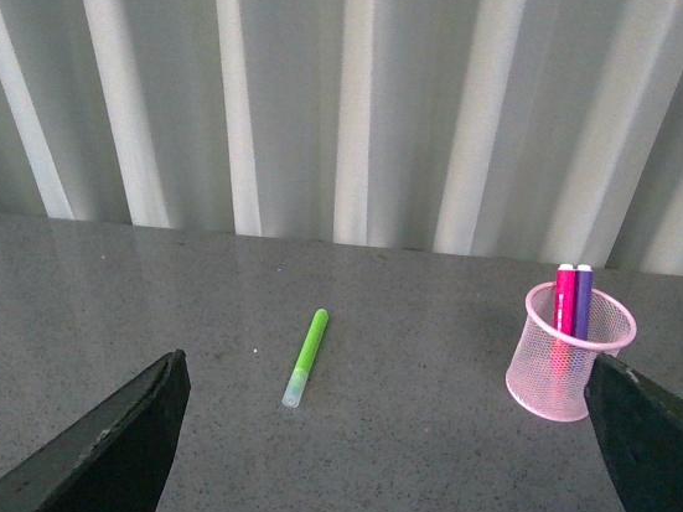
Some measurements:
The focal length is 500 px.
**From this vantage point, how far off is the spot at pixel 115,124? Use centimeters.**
Roughly 64.0 centimeters.

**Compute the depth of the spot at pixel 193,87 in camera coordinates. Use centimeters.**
Roughly 64.1 centimeters.

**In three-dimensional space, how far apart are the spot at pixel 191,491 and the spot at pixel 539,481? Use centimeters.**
Roughly 27.4 centimeters.

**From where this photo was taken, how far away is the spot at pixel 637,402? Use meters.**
Roughly 0.084 meters.

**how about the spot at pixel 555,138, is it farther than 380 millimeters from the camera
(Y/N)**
Y.

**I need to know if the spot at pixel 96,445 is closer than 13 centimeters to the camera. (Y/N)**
Y.

